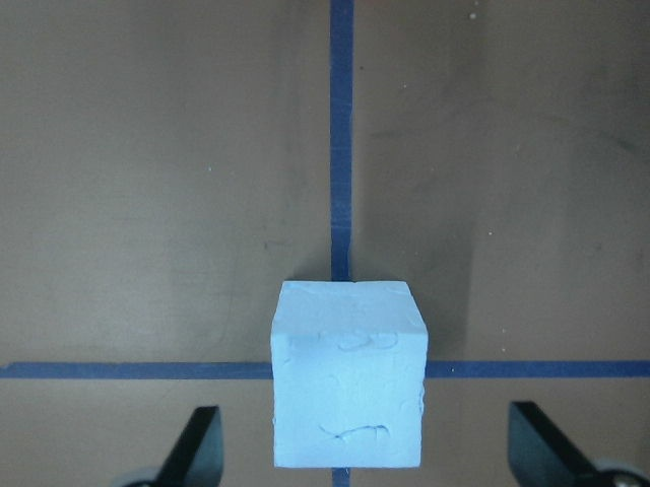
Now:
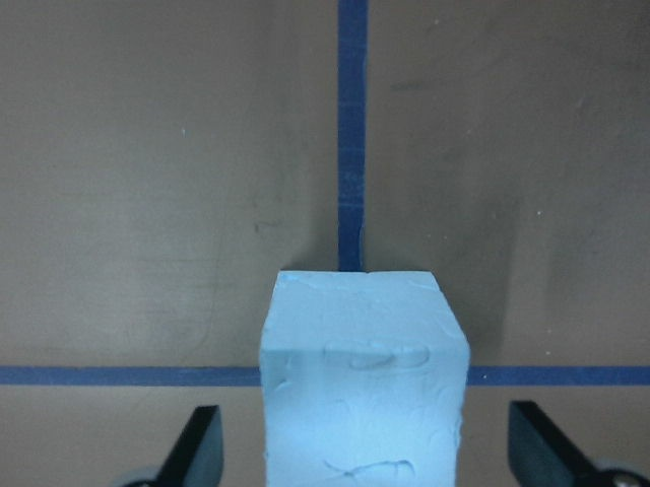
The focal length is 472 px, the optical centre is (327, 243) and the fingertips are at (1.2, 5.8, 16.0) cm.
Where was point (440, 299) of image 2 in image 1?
[410, 301]
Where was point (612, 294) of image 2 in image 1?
[553, 300]
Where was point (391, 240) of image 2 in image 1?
[373, 256]
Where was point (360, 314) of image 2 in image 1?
[346, 311]
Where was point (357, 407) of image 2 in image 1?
[344, 380]
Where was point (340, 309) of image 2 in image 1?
[332, 308]
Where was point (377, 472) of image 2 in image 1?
[360, 435]
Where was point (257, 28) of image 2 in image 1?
[269, 92]
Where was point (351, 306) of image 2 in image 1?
[340, 306]
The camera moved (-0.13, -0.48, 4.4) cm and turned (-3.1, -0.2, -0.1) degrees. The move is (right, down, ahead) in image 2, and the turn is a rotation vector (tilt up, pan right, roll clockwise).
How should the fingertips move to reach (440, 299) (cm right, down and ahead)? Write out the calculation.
In image 1: (410, 301)
Lens distortion: small
Corrected for the turn = (410, 301) rotated by (3.1, 0.2, 0.1) degrees = (411, 275)
Parallax in x = 411 - 440 = -29 px
Pixels from centre = 411 - 327 = 84 px
Depth = (focal length * move right - pixels from centre * move ahead) / parallax = (472 * (-0.13) - 84 * 4.4) / (-29) = (-61.36 - 369.6) / (-29) = -430.96 / (-29) = 14.9 cm
Right of the camera = (x - centre x) * depth / focal length = (440 - 327) * 14.9 / 472 = 3.6 cm
Down from the camera = (y - centre y) * depth / focal length = (299 - 243) * 14.9 / 472 = 1.8 cm
From the fingertips = (right, down, depth) - fingertips = (3.6, 1.8, 14.9) - (1.2, 5.8, 16.0) = (2.4, -4.0, -1.1) cm
Between the fingers? no
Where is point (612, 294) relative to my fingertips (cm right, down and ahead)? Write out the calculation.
In image 1: (553, 300)
Lens distortion: small
Corrected for the turn = (553, 300) rotated by (3.1, 0.2, 0.1) degrees = (554, 275)
Parallax in x = 554 - 612 = -58 px
Pixels from centre = 554 - 327 = 227 px
Depth = (focal length * move right - pixels from centre * move ahead) / parallax = (472 * (-0.13) - 227 * 4.4) / (-58) = (-61.36 - 998.8) / (-58) = -1060.16 / (-58) = 18.3 cm
Right of the camera = (x - centre x) * depth / focal length = (612 - 327) * 18.3 / 472 = 11.0 cm
Down from the camera = (y - centre y) * depth / focal length = (294 - 243) * 18.3 / 472 = 2.0 cm
From the fingertips = (right, down, depth) - fingertips = (11.0, 2.0, 18.3) - (1.2, 5.8, 16.0) = (9.8, -3.8, 2.3) cm
Between the fingers? no
